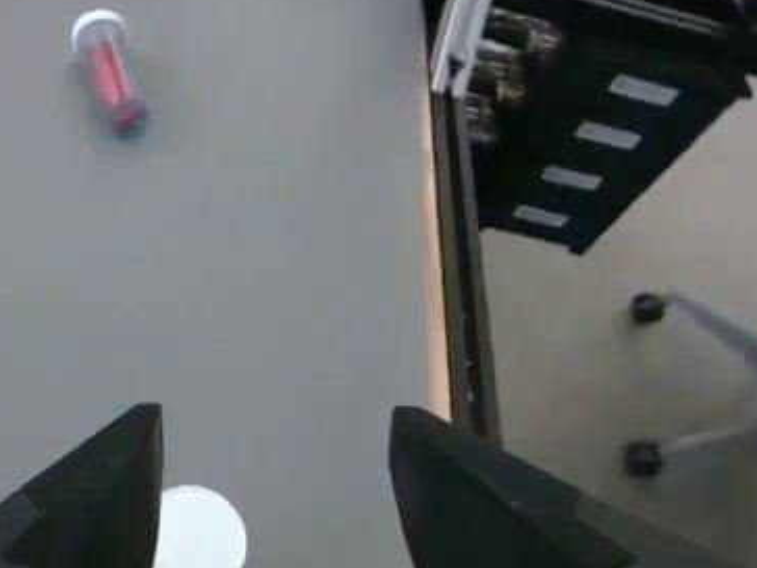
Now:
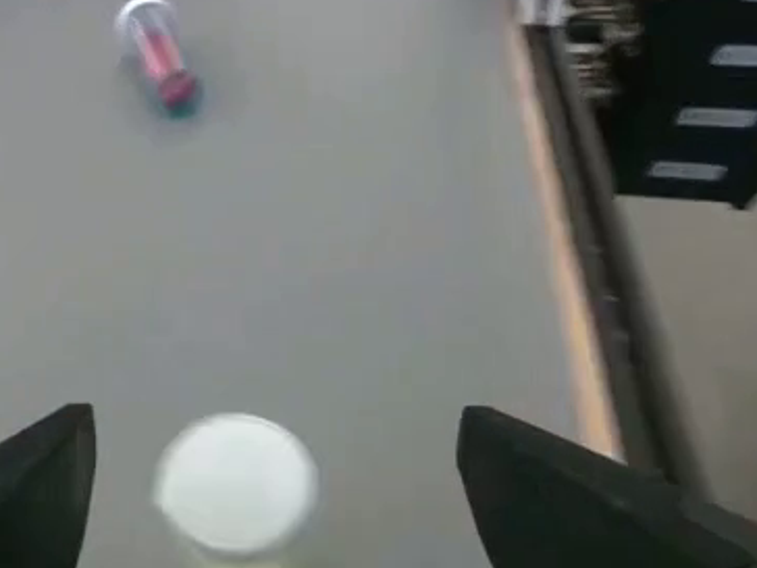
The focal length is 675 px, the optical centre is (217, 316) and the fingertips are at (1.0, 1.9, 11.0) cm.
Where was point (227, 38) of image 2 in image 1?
[174, 59]
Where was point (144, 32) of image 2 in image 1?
[99, 49]
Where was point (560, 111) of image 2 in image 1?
[449, 165]
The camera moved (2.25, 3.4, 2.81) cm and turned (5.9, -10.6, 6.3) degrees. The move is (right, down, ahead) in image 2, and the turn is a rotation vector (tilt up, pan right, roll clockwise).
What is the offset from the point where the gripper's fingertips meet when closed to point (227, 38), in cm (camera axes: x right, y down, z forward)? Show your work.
Match in image 1: (174, 59)
Lens distortion: small
Without the rotation = (174, 59) rotated by (-5.9, 10.6, -6.3) degrees = (275, 135)
Shift in y = 135 - 38 = 97 px
Pixels from centre = 135 - 316 = -181 px
Depth = (focal length * move down - pixels from centre * move ahead) / shift = (675 * 3.4 - (-181) * 2.81) / 97 = (2295 - (-508.61)) / 97 = 2803.61 / 97 = 28.9 cm
Right of the camera = (x - centre x) * depth / focal length = (227 - 217) * 28.9 / 675 = 0.4 cm
Down from the camera = (y - centre y) * depth / focal length = (38 - 316) * 28.9 / 675 = -11.9 cm
Offset = (right, down, depth) - fingertips = (0.4, -11.9, 28.9) - (1.0, 1.9, 11.0) = (-0.6, -13.8, 17.9) cm
Between the fingers? no
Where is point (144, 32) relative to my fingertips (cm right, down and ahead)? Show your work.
Match in image 1: (99, 49)
Lens distortion: small
Without the rotation = (99, 49) rotated by (-5.9, 10.6, -6.3) degrees = (203, 137)
Shift in y = 137 - 32 = 105 px
Pixels from centre = 137 - 316 = -179 px
Depth = (focal length * move down - pixels from centre * move ahead) / shift = (675 * 3.4 - (-179) * 2.81) / 105 = (2295 - (-502.99)) / 105 = 2797.99 / 105 = 26.6 cm
Right of the camera = (x - centre x) * depth / focal length = (144 - 217) * 26.6 / 675 = -2.9 cm
Down from the camera = (y - centre y) * depth / focal length = (32 - 316) * 26.6 / 675 = -11.2 cm
Offset = (right, down, depth) - fingertips = (-2.9, -11.2, 26.6) - (1.0, 1.9, 11.0) = (-3.9, -13.1, 15.6) cm
Between the fingers? no
